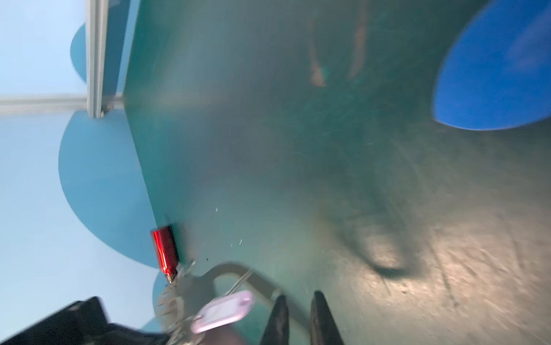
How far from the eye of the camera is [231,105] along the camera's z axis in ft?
1.096

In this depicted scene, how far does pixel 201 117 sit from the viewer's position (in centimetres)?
41.5

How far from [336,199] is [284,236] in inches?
3.94

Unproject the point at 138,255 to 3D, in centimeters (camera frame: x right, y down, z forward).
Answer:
(-43.5, 24.7, 84.4)

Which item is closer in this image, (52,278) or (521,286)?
(521,286)

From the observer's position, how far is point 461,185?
0.145m

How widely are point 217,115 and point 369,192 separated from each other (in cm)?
25.4

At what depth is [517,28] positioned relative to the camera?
109 millimetres

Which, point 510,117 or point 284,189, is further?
point 284,189

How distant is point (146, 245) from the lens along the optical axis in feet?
2.800

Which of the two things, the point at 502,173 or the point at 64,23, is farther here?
the point at 64,23

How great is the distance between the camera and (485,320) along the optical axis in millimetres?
150

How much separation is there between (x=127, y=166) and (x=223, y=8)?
724mm

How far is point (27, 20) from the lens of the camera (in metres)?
0.546

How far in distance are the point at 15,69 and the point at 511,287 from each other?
984 millimetres

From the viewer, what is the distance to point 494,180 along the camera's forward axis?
0.131 m

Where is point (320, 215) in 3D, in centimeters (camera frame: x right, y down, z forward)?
(4.6, 4.0, 24.6)
